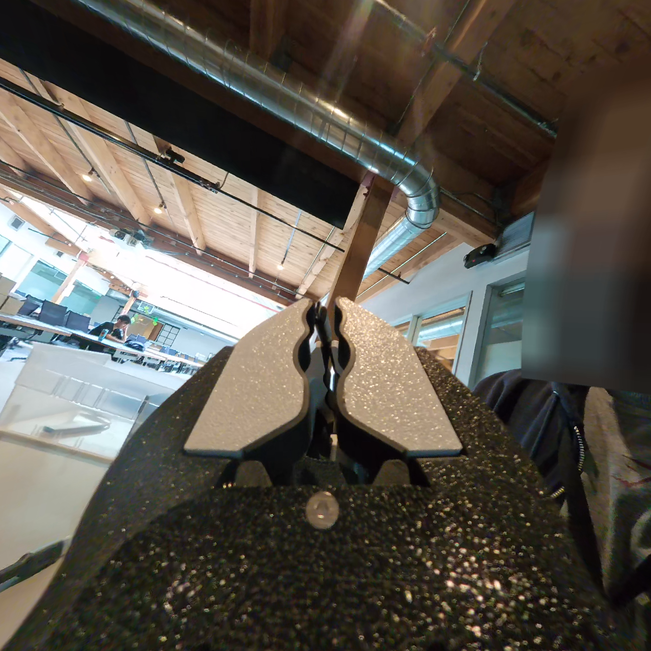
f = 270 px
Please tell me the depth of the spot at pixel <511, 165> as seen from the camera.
96.3 inches
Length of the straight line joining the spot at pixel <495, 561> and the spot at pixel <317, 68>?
123.4 inches
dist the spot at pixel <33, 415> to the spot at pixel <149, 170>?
210.6 inches
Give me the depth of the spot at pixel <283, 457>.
2.8 inches
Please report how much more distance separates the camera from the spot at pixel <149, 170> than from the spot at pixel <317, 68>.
80.3 inches
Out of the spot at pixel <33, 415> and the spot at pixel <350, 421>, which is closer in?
the spot at pixel <350, 421>
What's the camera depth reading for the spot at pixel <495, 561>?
1.7 inches
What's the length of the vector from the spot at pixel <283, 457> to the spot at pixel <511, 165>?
128.2 inches
